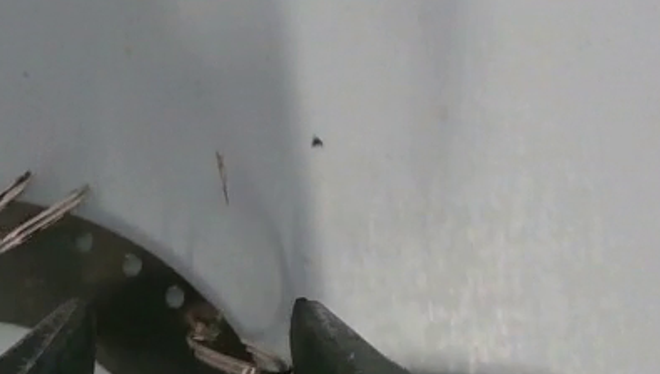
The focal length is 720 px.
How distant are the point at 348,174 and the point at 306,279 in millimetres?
24

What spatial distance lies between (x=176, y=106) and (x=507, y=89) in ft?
0.22

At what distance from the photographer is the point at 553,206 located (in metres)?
0.16

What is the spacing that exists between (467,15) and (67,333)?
0.10m

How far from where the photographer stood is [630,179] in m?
0.16

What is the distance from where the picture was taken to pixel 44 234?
0.472 ft

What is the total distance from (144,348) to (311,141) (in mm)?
57

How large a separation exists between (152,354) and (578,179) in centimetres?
9.6

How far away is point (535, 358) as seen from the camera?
163 millimetres

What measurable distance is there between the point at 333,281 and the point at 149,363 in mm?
44

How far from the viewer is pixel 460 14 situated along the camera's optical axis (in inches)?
5.95

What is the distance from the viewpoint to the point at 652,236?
0.533ft

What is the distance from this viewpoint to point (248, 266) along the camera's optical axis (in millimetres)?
152

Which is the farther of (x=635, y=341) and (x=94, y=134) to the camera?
(x=635, y=341)

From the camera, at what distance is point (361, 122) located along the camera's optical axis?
151mm

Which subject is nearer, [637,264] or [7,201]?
[7,201]

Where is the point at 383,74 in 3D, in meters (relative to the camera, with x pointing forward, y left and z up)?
(0.151, -0.010, 0.022)

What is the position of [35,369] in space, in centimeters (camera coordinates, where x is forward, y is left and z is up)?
(9.4, 4.1, -2.6)

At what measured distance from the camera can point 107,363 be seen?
0.15 meters

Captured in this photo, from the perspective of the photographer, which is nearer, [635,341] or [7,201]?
[7,201]

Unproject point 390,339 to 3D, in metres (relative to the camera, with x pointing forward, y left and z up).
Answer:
(0.158, -0.012, -0.033)
